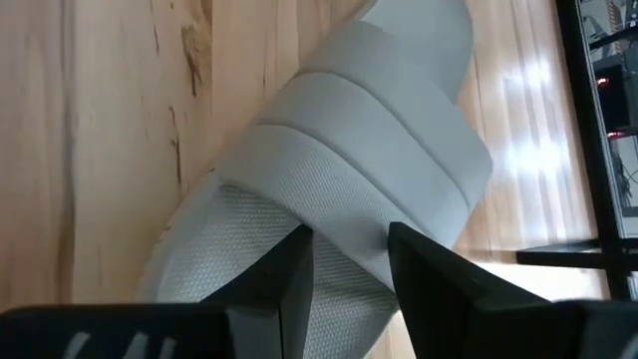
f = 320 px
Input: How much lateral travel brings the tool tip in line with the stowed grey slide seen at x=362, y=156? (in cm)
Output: 0.2 centimetres to the right.
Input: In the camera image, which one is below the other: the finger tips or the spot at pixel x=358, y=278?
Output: The spot at pixel x=358, y=278.
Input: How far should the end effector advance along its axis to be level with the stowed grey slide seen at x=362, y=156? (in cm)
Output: ~1.2 centimetres.
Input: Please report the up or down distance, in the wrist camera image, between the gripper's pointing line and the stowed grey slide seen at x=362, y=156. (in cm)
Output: 2.4 centimetres up.
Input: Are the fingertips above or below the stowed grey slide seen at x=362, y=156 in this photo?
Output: Below.
